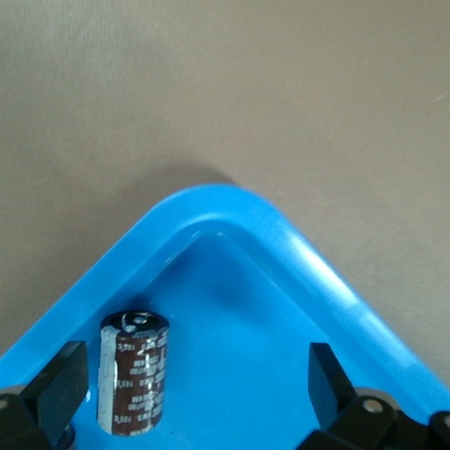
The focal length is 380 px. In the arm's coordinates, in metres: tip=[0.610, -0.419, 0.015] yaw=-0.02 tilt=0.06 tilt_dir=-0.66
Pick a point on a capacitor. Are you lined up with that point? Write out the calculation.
Capacitor: at (133, 347)
Where the gripper would land: (198, 344)
Gap right in the picture ≈ -0.024 m
Gap up in the picture ≈ 0.016 m
Picture right, in the arm's axes = (cos(yaw), sin(yaw)) = (cos(-0.02), sin(-0.02)) = (1.000, -0.020)
Picture up, in the arm's axes = (-sin(yaw), cos(yaw)) = (0.020, 1.000)
Move = gap right × picture right + gap up × picture up = -0.024 × (1.000, -0.020) + 0.016 × (0.020, 1.000) = (-0.024, 0.016) m
Target = tip + move = (0.610, -0.419) + (-0.024, 0.016) = (0.586, -0.403) m
Length of the move = √((-0.024)² + 0.016²) = 0.029 m
Lined up (within 0.02 m)? 0.029 ≥ 0.02, so no
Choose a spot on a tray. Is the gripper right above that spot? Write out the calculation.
Tray: at (213, 259)
Where the gripper would land: (198, 344)
Gap right in the picture ≈ 0.008 m
Gap up in the picture ≈ 0.042 m
Picture right, in the arm's axes = (cos(yaw), sin(yaw)) = (cos(-0.02), sin(-0.02)) = (1.000, -0.020)
Picture up, in the arm's axes = (-sin(yaw), cos(yaw)) = (0.020, 1.000)
Move = gap right × picture right + gap up × picture up = 0.008 × (1.000, -0.020) + 0.042 × (0.020, 1.000) = (0.009, 0.042) m
Target = tip + move = (0.610, -0.419) + (0.009, 0.042) = (0.619, -0.377) m
Length of the move = √(0.009² + 0.042²) = 0.043 m
Lined up (within 0.02 m)? 0.043 ≥ 0.02, so no
